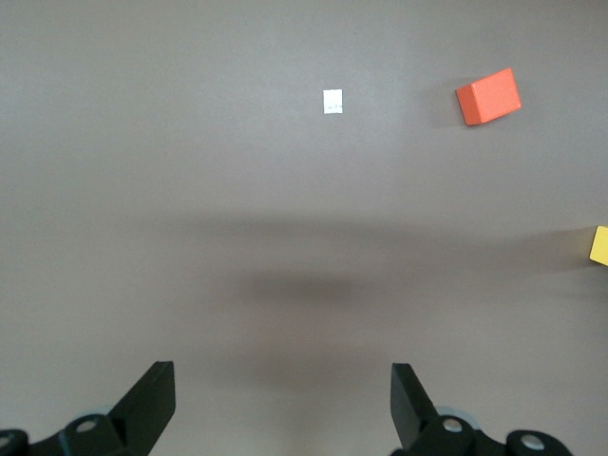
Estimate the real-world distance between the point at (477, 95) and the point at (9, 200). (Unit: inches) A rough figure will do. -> ~25 inches
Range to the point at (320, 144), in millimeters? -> ~496 millimeters
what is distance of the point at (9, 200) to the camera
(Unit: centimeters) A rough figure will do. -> ~51 centimeters
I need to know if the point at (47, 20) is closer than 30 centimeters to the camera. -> no
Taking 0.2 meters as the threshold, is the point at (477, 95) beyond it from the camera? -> yes
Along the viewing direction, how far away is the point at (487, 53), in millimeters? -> ~469 millimeters
